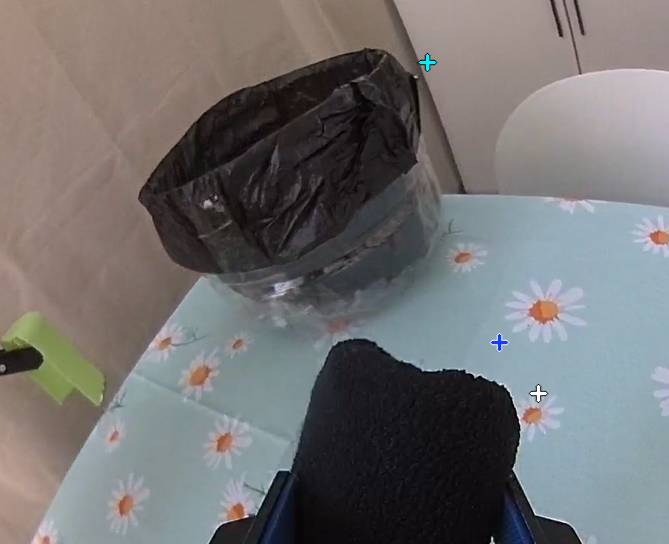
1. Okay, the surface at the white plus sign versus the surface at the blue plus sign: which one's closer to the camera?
surface at the white plus sign
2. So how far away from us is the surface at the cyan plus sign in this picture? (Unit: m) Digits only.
1.402
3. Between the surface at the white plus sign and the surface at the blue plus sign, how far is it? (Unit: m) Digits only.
0.056
